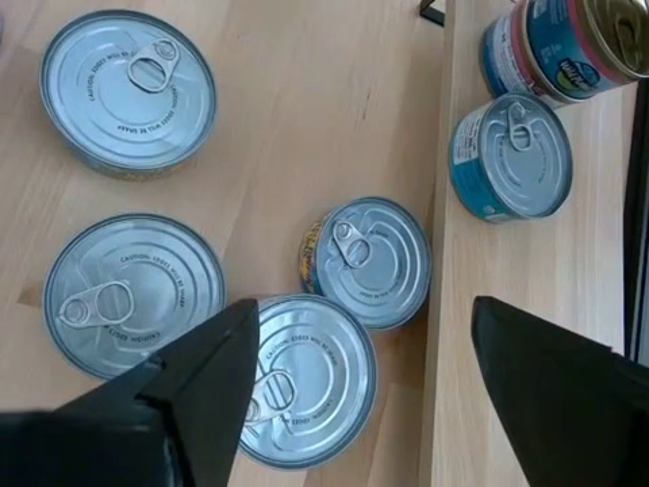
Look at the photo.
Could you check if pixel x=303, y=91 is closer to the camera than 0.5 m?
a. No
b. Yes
b. Yes
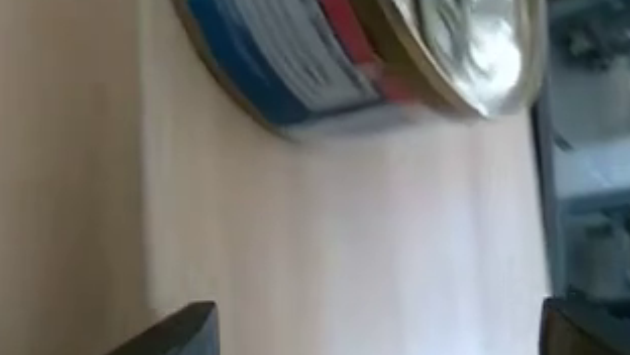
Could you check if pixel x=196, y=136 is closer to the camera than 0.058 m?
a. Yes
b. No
b. No
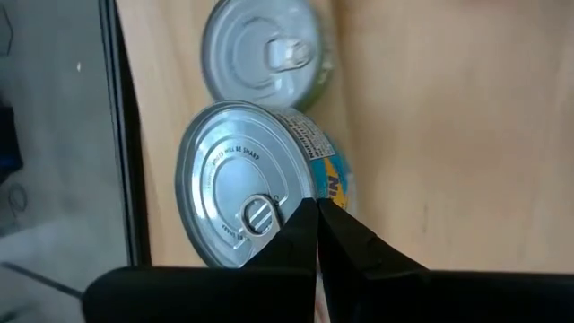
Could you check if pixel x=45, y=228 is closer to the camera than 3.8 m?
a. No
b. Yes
b. Yes
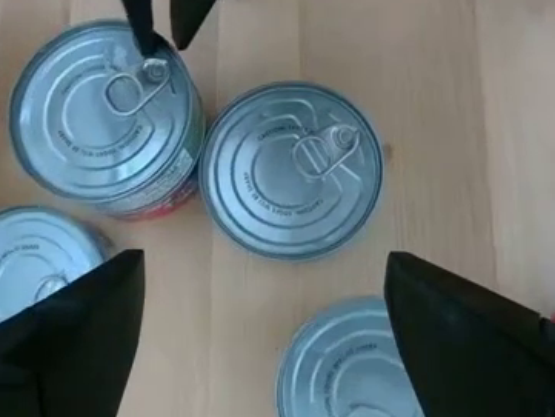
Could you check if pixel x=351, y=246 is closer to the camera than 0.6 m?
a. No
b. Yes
b. Yes
